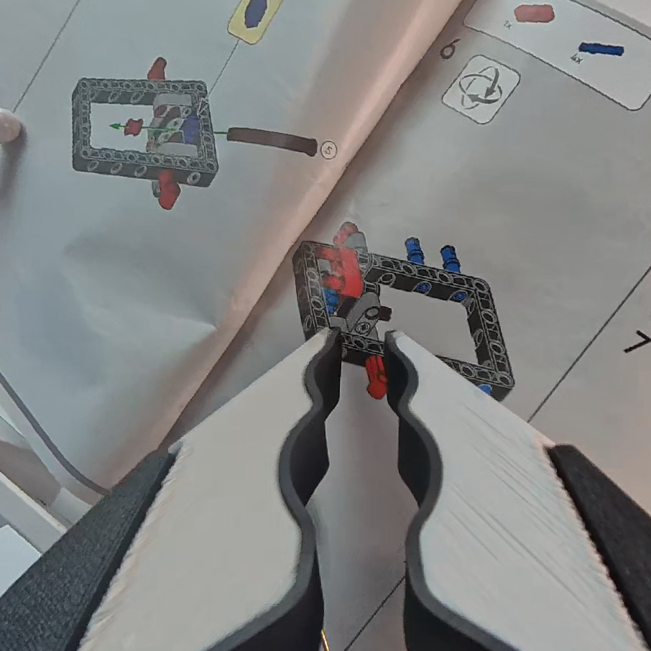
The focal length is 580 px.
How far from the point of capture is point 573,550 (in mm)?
72

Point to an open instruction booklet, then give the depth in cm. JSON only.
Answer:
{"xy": [126, 300], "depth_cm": 17.7}

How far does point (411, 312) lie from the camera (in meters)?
0.155

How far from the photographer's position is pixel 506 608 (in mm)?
65

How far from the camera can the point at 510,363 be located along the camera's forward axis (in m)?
0.145

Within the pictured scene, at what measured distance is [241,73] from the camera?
6.82 inches

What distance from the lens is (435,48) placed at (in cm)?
16.9

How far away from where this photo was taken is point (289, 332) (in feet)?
0.542

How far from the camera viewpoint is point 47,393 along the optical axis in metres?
0.183
